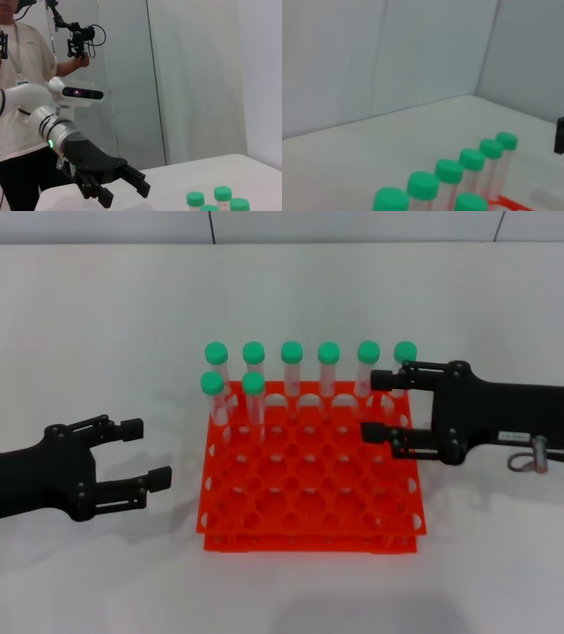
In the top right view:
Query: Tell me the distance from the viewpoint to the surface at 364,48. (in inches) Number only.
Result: 25.5
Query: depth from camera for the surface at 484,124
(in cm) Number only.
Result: 82.0
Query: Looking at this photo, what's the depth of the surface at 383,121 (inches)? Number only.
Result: 28.3
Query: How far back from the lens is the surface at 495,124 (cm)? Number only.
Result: 83.4
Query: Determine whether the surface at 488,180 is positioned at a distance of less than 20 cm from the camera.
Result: No
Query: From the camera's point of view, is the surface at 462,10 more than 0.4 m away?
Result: Yes
